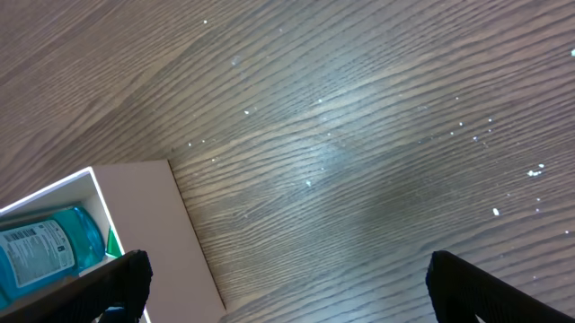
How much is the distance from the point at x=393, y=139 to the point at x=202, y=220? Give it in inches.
roughly 8.7 inches
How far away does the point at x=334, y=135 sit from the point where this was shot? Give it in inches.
roughly 11.4 inches
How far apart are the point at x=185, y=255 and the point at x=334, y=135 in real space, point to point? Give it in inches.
roughly 7.7 inches
